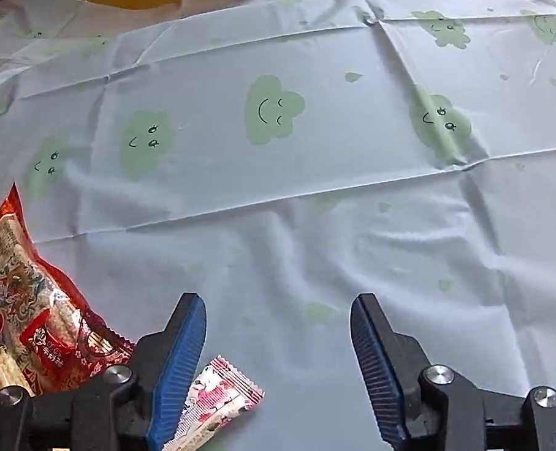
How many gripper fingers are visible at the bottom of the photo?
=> Two
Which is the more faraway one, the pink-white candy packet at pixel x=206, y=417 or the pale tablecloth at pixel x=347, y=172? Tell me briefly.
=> The pale tablecloth is the more distant one.
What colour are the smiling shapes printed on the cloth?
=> Pale green
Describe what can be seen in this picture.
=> A creased, pale blue-grey cloth printed with smiling cloud-like shapes covers the surface. A shiny red patterned bag lies at the left edge, and a smaller pink and white packet sits near the bottom, partly behind a dark gripper finger. Part of an orange-yellow object shows at the top edge.
